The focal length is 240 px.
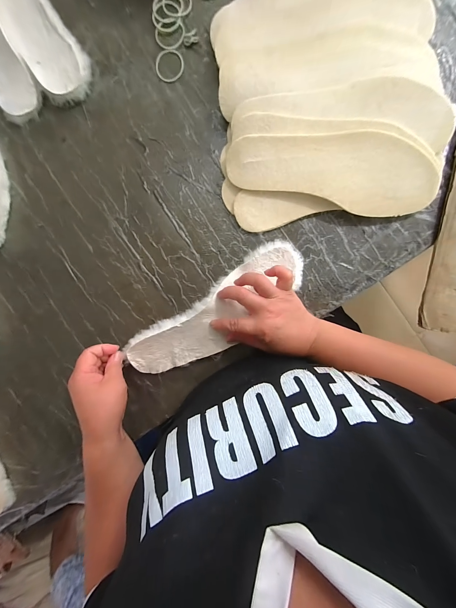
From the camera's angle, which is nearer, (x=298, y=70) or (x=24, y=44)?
(x=298, y=70)

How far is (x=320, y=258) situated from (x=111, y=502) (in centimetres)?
41.9

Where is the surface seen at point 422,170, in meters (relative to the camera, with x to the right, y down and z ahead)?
(0.245, -0.168, 0.306)

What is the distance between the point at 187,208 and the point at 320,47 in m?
0.258

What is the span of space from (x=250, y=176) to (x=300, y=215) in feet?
0.291

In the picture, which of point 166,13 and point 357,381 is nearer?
point 357,381

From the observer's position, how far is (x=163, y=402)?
396mm

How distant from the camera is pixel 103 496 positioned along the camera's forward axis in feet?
0.973

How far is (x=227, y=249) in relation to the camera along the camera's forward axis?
370mm

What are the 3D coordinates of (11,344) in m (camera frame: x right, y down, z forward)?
(-0.368, 0.068, 0.412)

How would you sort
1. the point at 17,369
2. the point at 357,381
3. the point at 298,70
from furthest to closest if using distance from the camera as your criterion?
1. the point at 17,369
2. the point at 298,70
3. the point at 357,381

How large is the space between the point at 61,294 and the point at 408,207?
0.533 meters

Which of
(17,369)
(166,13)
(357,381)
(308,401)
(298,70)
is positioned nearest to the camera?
(308,401)

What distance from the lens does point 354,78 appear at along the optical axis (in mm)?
299

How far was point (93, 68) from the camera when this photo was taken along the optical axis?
1.176 feet

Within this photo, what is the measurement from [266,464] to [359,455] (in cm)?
7.1

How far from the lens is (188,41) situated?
13.44 inches

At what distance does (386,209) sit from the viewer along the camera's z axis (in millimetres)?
326

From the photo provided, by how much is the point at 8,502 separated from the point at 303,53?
817 mm

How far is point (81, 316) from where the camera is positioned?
15.65 inches

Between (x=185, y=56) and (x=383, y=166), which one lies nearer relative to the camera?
(x=383, y=166)

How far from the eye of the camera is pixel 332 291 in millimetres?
356

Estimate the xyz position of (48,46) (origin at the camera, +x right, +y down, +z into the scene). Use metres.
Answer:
(-0.255, -0.366, 0.345)
